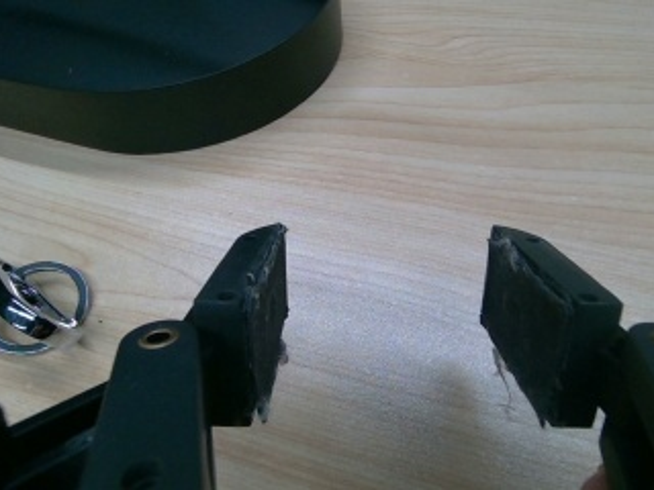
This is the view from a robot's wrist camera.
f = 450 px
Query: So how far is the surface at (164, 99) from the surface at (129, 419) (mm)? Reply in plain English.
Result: approx 131 mm
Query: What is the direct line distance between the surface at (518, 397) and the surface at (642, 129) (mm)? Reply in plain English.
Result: Roughly 122 mm in a straight line.
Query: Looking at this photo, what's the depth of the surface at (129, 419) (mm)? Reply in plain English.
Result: Approximately 53 mm.
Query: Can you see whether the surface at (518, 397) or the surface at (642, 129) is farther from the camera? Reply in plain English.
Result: It's the surface at (642, 129).
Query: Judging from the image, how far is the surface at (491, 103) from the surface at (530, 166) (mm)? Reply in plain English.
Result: Approximately 38 mm.
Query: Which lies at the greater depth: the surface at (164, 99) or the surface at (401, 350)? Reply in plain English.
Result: The surface at (164, 99) is further.
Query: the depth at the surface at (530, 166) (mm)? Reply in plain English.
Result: About 159 mm.
